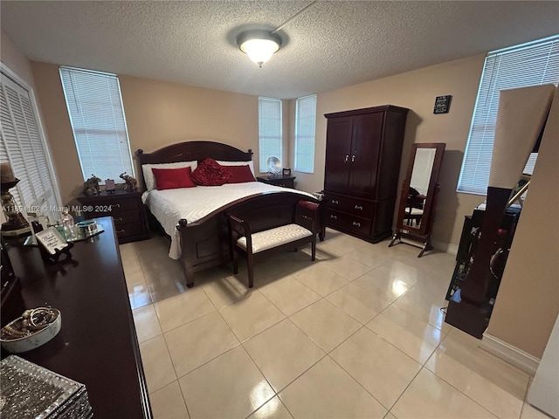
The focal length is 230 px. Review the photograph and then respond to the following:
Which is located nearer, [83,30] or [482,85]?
[83,30]

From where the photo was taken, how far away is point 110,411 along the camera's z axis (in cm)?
51

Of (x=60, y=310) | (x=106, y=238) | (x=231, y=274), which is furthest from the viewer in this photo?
(x=231, y=274)

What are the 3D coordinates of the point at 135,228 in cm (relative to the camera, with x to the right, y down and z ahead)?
(-203, 26, 326)

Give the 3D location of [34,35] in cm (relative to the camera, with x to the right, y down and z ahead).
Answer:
(-221, -157, 209)

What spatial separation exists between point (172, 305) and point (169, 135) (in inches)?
109

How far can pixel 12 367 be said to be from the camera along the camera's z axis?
53 centimetres

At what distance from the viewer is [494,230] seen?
1549 mm

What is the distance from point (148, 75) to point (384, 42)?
3047mm

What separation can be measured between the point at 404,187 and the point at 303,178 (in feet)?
7.35

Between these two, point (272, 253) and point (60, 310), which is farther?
point (272, 253)

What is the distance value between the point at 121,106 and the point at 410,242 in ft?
14.9

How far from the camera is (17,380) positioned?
1.66 feet

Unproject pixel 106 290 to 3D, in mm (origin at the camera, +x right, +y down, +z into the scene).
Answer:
(-697, 327, 936)

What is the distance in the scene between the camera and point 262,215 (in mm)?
2584

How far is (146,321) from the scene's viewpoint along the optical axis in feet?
5.95

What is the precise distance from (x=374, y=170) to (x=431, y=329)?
1.96m

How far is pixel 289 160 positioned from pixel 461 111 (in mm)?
3138

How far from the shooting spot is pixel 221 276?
2439mm

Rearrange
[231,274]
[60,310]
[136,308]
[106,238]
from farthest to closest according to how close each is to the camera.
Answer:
[231,274] → [136,308] → [106,238] → [60,310]

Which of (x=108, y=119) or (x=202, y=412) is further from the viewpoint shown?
(x=108, y=119)

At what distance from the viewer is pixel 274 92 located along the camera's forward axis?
4191mm

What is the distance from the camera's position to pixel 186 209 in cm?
236
